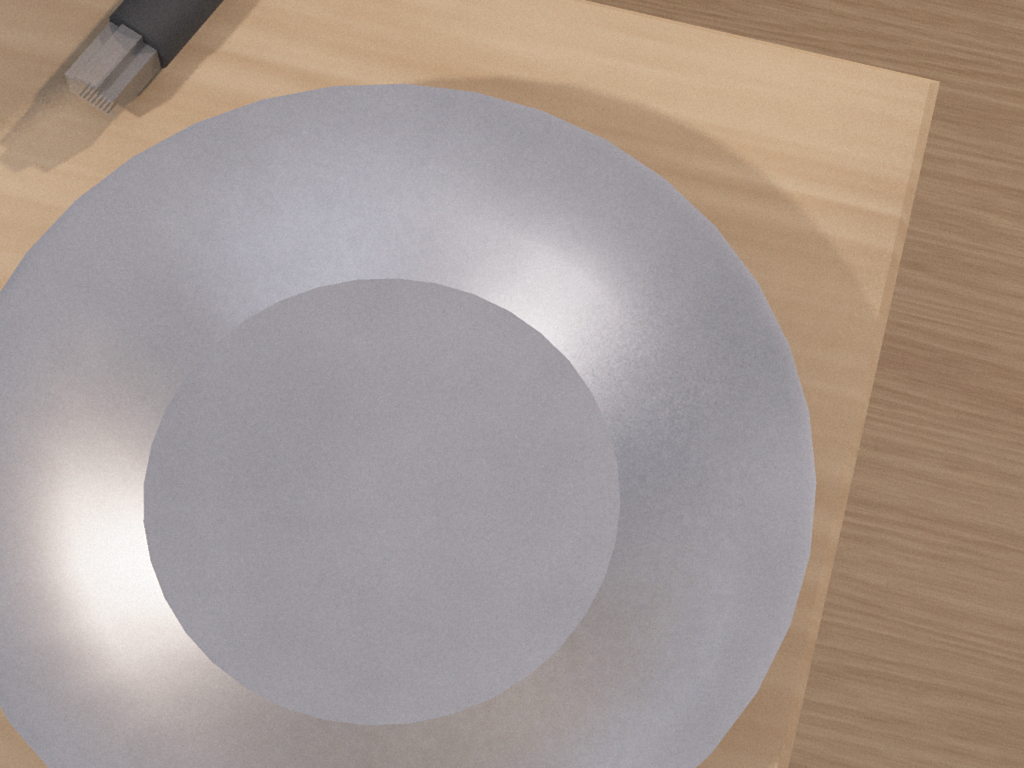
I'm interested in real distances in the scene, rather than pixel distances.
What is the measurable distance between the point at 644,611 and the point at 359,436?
0.06 meters

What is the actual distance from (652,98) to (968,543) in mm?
824

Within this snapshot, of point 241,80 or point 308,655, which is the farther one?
point 241,80

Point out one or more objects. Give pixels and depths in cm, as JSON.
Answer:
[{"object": "plate", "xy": [392, 452], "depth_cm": 45.9}]

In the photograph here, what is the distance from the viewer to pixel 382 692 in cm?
44.1

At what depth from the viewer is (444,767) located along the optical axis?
1.410 ft

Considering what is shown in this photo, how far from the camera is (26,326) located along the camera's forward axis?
0.45m

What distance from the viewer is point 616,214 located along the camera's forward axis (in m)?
0.47

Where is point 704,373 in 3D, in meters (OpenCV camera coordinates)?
(0.036, -0.002, 0.456)

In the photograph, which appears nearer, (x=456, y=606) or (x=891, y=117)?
(x=456, y=606)

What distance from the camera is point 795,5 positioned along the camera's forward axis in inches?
55.38

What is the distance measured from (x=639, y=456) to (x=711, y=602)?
0.111 feet

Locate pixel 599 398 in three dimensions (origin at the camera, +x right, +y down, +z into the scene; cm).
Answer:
(1.6, 0.3, 46.3)

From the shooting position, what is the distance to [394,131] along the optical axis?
472 millimetres

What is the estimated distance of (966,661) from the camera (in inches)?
49.36

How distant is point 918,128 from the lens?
1.614 feet

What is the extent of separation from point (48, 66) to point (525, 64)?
9.6 cm
